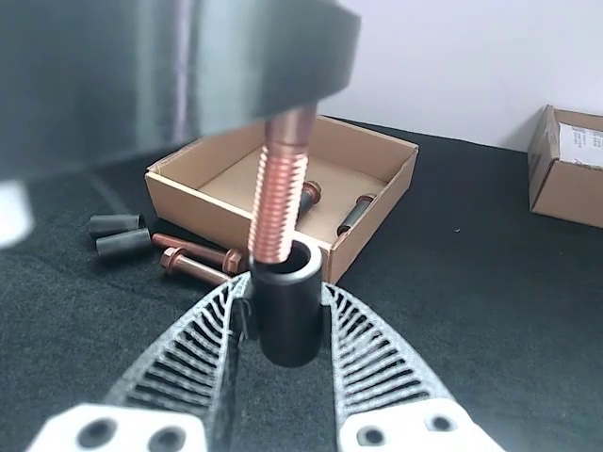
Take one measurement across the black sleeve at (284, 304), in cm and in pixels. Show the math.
Physical size ≈ 1.9 cm
Opposite edges: (252, 306), (320, 303)
Size in pixels = √((320 − 252)² + (306 − 303)²) = 68 px
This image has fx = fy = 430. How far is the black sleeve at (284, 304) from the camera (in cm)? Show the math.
Depth = focal length × physical size / size in pixels = 430 × 1.9 / 68 = 12.0 cm
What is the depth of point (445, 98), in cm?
44.4
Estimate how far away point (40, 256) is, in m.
0.308
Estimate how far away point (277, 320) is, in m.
0.117
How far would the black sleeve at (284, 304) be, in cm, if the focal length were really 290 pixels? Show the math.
Depth = focal length × physical size / size in pixels = 290 × 1.9 / 68 = 8.1 cm
